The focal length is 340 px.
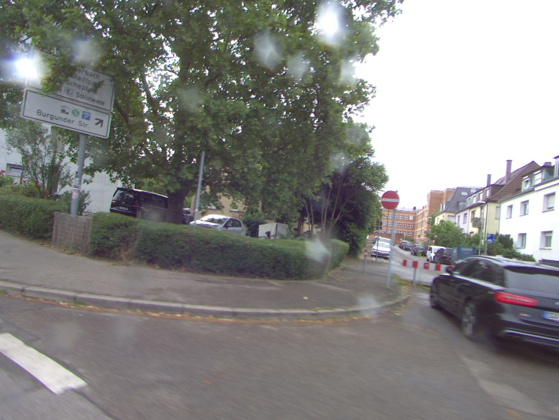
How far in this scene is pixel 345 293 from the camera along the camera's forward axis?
834 cm

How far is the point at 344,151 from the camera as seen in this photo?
11.0 meters

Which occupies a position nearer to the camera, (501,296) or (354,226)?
(501,296)

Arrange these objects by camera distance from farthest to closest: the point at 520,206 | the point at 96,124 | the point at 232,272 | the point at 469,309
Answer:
the point at 520,206 > the point at 96,124 > the point at 232,272 > the point at 469,309

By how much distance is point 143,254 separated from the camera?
7.81 m

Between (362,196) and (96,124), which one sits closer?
(96,124)

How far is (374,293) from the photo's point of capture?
9290 millimetres

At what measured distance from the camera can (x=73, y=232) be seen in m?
8.09

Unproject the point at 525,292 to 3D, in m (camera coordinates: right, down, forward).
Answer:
(3.70, 1.20, 5.41)

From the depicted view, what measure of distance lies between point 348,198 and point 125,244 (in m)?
19.9

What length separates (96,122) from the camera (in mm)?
9092

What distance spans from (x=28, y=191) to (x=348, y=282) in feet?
46.0

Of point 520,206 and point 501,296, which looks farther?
point 520,206

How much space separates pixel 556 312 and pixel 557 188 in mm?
29741

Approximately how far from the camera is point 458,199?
71451mm

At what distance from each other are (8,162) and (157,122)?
1823 centimetres

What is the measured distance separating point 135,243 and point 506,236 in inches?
1490

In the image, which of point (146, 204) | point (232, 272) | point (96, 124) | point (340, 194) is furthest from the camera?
point (340, 194)

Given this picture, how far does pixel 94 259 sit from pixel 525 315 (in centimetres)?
840

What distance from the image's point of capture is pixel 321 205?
28.7 m

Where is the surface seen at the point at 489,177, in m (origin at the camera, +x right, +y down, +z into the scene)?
(33.39, -4.84, 57.24)

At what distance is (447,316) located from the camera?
8212 mm

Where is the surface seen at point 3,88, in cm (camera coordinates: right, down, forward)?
(-841, -355, 1009)
